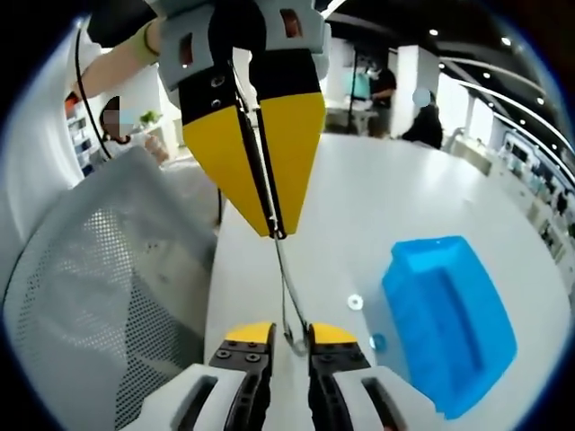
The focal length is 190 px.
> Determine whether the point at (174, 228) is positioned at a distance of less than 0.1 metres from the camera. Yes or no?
No
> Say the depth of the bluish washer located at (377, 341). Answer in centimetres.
14.2 centimetres
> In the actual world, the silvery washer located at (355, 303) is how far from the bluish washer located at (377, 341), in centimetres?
4.7 centimetres
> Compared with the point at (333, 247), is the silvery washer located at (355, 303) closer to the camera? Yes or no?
Yes
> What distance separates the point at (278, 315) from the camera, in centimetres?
16.6 centimetres
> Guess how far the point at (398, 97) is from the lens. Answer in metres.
2.535 metres
